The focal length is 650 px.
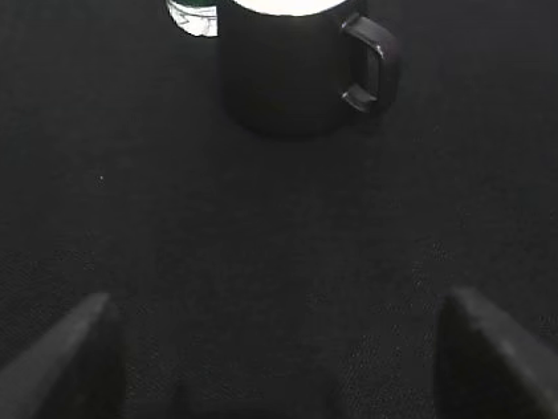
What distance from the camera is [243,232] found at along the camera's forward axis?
0.914ft

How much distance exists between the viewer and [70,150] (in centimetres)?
31.2

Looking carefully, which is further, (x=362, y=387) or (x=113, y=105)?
(x=113, y=105)

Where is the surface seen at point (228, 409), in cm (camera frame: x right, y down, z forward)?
(-1.8, 7.1, 23.4)

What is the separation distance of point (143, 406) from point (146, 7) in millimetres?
235

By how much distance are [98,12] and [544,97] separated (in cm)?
24.6

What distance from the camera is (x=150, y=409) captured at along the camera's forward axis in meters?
0.236

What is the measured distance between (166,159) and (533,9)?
217mm

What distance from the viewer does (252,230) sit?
279 mm

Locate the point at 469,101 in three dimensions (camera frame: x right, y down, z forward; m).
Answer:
(0.093, -0.053, 0.317)

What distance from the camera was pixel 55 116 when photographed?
1.069 ft

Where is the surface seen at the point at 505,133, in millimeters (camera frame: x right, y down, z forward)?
(106, -36, 304)

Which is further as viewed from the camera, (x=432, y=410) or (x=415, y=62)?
(x=415, y=62)

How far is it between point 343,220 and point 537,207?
8.3 centimetres

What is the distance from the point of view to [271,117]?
0.998ft

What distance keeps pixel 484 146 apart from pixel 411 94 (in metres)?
0.046

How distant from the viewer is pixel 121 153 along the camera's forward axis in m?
0.309

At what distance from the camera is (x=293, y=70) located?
0.283 metres

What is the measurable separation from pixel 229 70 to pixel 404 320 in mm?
139

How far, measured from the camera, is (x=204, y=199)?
0.952 ft
